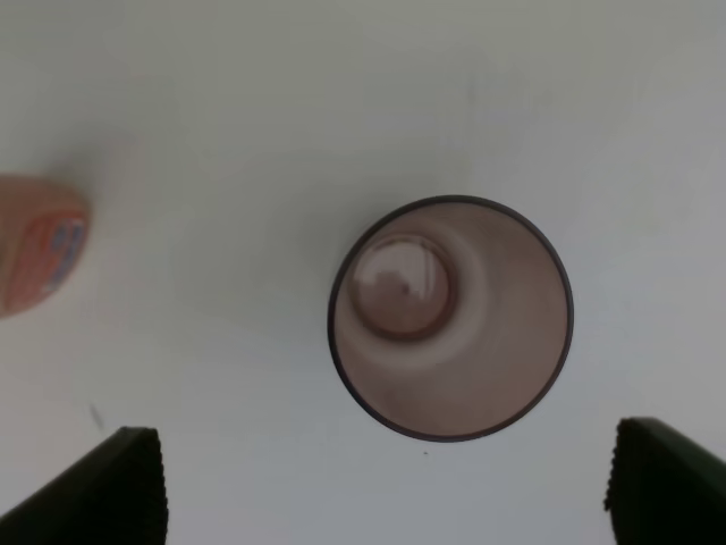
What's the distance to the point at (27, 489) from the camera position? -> Somewhere near 26.1 cm.
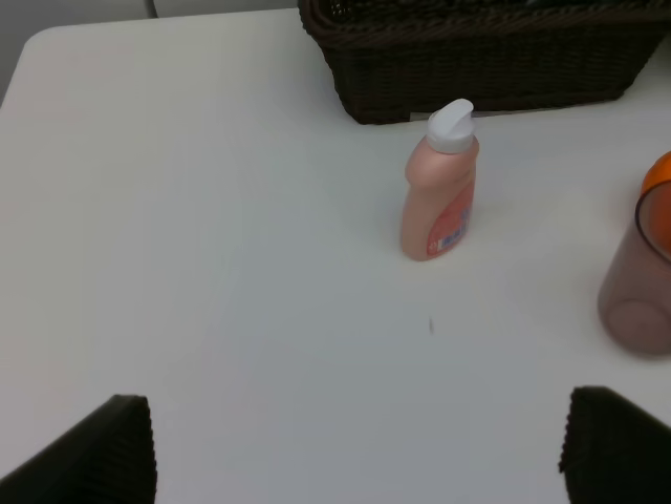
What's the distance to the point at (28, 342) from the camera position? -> Somewhere near 45.8 cm.
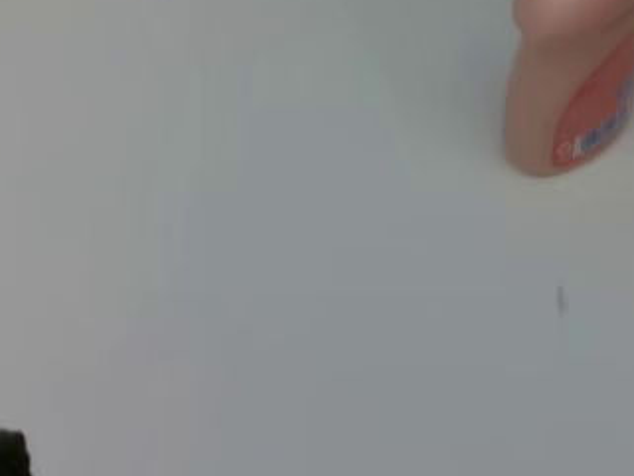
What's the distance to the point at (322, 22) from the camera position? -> Somewhere near 51.1 cm.
